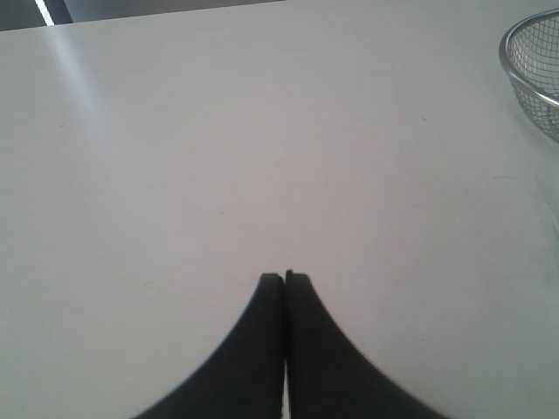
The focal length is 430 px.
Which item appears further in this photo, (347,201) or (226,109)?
(226,109)

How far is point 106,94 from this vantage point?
495 millimetres

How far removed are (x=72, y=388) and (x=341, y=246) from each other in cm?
18.0

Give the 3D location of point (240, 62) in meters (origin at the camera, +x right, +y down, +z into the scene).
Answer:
(-0.046, -0.158, 0.533)

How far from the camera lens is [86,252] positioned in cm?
31.0

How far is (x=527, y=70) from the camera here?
15.67 inches

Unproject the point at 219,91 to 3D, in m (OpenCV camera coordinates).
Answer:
(-0.065, -0.110, 0.480)

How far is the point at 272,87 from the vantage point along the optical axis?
0.477 metres

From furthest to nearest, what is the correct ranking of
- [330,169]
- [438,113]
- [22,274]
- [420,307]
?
[438,113] → [330,169] → [22,274] → [420,307]

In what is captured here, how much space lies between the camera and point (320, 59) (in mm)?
519

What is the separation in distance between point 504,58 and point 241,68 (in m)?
0.288

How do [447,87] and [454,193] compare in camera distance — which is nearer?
[454,193]

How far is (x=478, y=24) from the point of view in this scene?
1.770 feet

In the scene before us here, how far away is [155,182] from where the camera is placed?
36.6cm

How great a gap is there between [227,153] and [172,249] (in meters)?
0.117

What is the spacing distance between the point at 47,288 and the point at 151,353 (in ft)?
0.311

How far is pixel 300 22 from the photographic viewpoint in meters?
0.615

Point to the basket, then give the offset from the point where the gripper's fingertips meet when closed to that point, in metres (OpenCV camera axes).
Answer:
(515, 75), offset (0.175, -0.117, 0.203)
